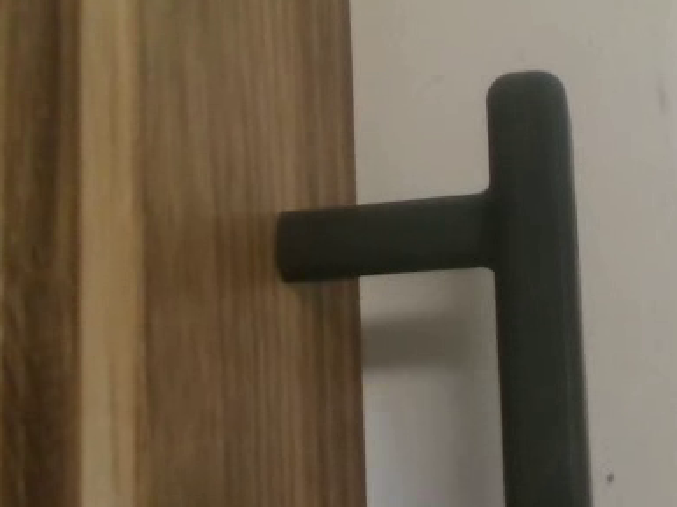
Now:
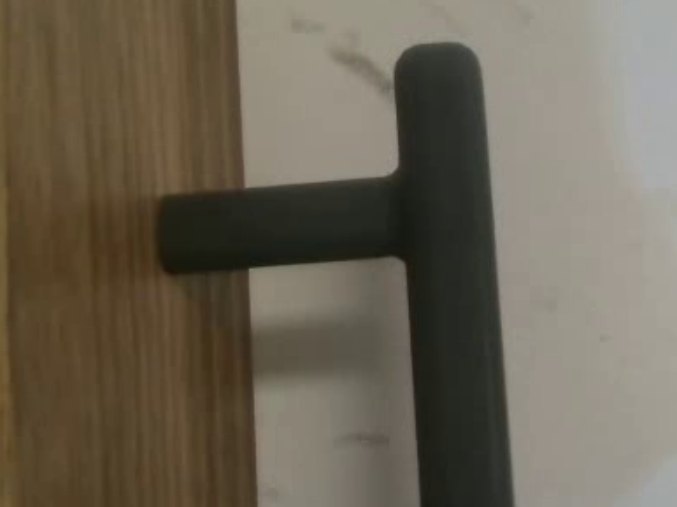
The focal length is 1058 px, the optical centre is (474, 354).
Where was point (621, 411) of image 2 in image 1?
out of view
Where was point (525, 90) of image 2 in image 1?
out of view
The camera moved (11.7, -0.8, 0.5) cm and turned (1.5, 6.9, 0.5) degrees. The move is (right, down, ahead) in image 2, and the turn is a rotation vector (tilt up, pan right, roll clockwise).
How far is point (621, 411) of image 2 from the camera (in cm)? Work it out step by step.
Same point in image 1: out of view, so can't triangulate
Estimated depth ≈ 23.5 cm
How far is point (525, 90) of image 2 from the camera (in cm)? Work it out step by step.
Same point in image 1: out of view, so can't triangulate
Estimated depth ≈ 24.9 cm
